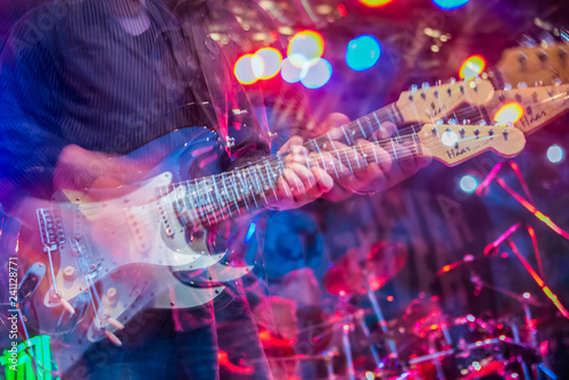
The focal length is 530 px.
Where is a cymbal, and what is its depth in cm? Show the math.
Pixel: (365, 269)
Opposite edges: (324, 287), (406, 252)
Size in the image = √((406 − 324)² + (287 − 252)²) = 89 px
Physical size ≈ 34.2 cm
Distance from the camera = focal length × physical size / size in the image = 530 × 34.2 / 89 = 203.7 cm
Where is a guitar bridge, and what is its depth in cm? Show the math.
Pixel: (50, 226)
Opposite edges: (47, 208), (54, 248)
Size in the image = √((54 − 47)² + (248 − 208)²) = 41 px
Physical size ≈ 7.0 cm
Distance from the camera = focal length × physical size / size in the image = 530 × 7.0 / 41 = 90.5 cm
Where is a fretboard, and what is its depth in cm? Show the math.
Pixel: (266, 176)
Opposite edges: (168, 208), (417, 138)
Size in the image = √((417 − 168)² + (208 − 138)²) = 259 px
Physical size ≈ 46.7 cm
Distance from the camera = focal length × physical size / size in the image = 530 × 46.7 / 259 = 95.6 cm
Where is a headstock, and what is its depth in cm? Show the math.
Pixel: (469, 141)
Opposite edges: (420, 141), (525, 140)
Size in the image = √((525 − 420)² + (141 − 140)²) = 105 px
Physical size ≈ 18.5 cm
Distance from the camera = focal length × physical size / size in the image = 530 × 18.5 / 105 = 93.4 cm
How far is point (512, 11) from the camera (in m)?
1.72
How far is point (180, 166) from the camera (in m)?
0.96
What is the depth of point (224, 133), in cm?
101.0
